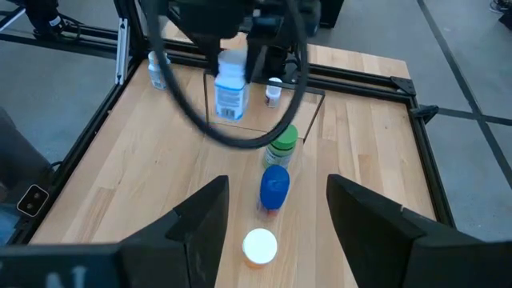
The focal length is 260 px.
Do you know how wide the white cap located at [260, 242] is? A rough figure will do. 45 millimetres
